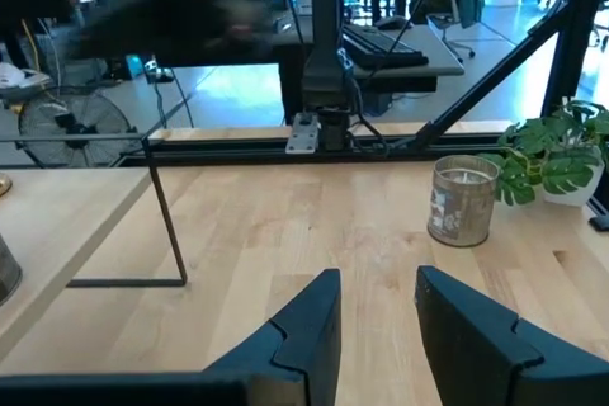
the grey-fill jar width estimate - 7.2 cm
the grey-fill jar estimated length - 11.3 cm
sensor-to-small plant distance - 53.8 cm
